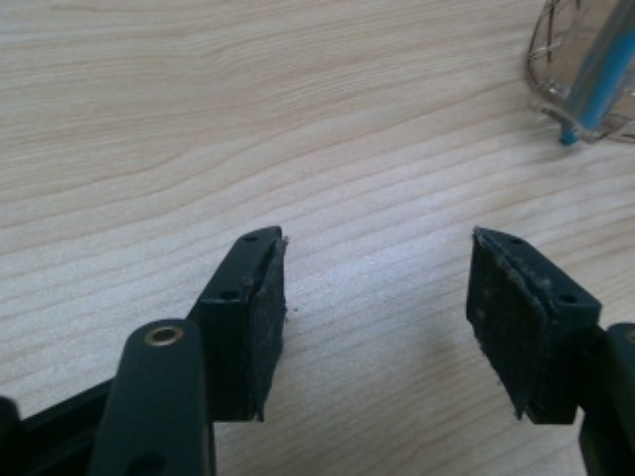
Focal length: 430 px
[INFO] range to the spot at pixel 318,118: 0.153 m
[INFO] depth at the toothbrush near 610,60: 0.112 m
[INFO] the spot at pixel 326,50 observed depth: 0.174 m
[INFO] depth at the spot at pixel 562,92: 0.131 m
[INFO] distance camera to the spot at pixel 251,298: 0.074 m
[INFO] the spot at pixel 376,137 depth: 0.149 m
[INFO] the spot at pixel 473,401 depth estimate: 0.104 m
